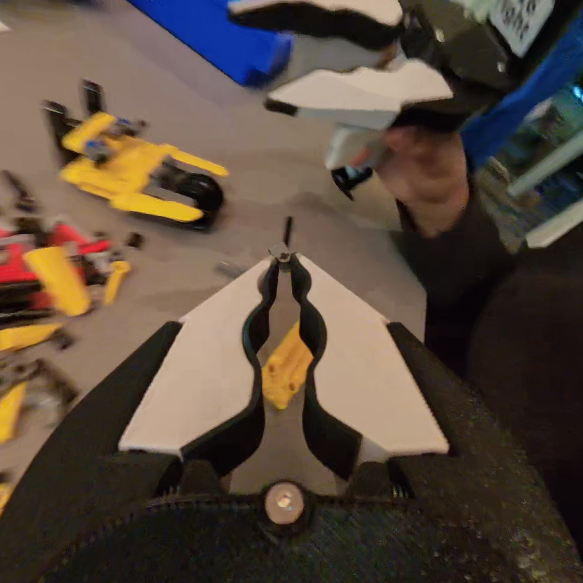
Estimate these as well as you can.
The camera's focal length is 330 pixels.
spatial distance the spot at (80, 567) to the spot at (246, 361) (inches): 1.8
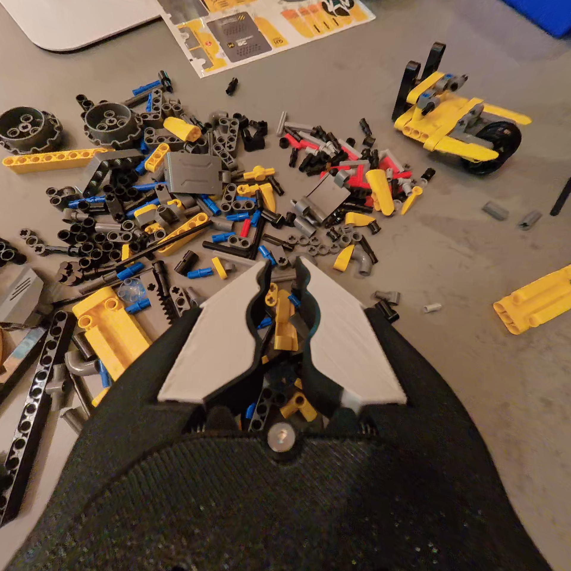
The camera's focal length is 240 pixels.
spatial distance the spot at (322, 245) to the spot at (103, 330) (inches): 5.7
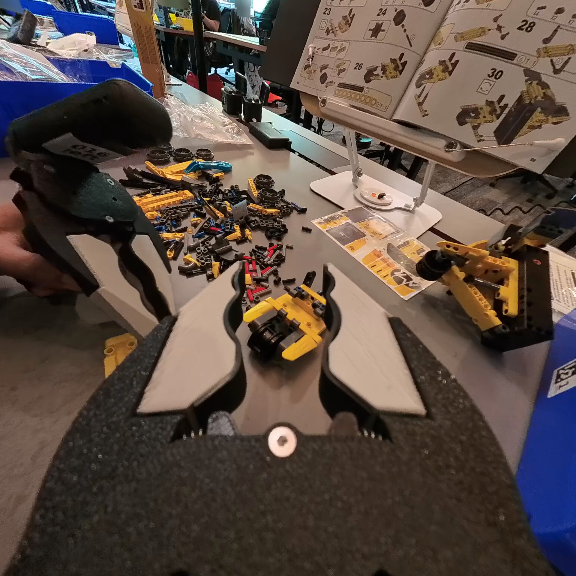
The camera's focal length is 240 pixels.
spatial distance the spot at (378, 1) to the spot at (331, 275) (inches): 15.8
